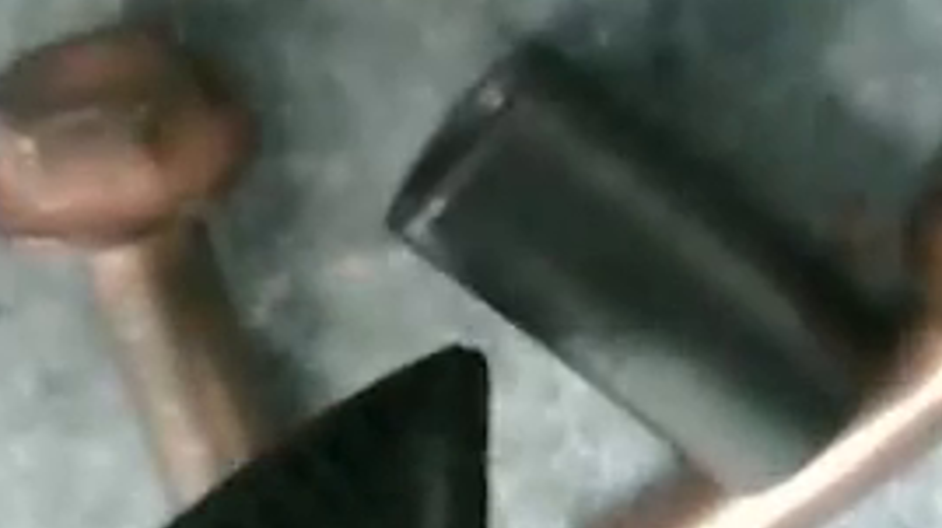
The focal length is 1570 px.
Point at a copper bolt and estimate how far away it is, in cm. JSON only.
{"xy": [117, 138], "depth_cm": 11.5}
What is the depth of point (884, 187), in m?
0.12
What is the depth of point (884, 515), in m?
0.14
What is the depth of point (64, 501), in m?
0.14
